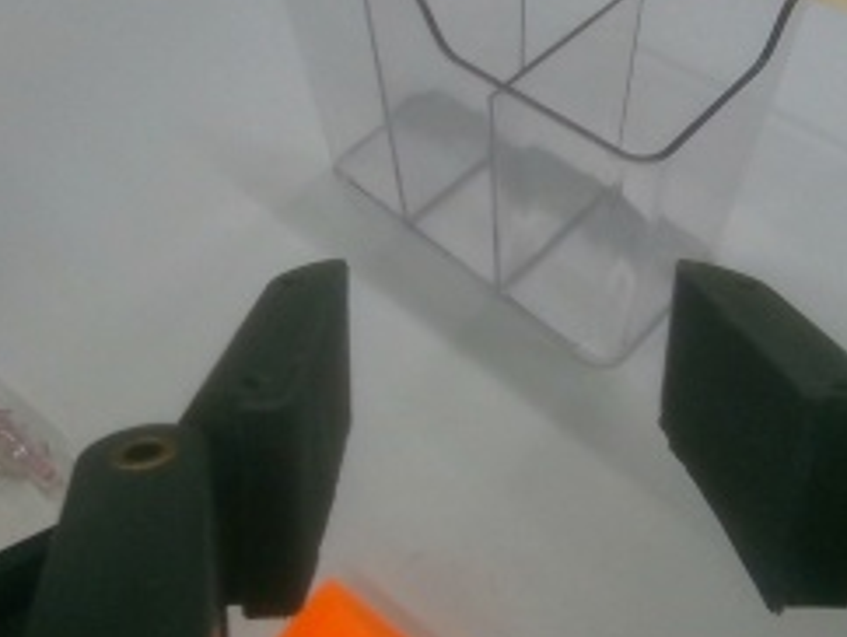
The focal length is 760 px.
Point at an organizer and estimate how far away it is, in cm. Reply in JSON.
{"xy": [526, 169], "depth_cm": 18.2}
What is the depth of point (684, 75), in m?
0.206
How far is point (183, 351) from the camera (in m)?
0.236
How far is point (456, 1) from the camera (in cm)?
21.1
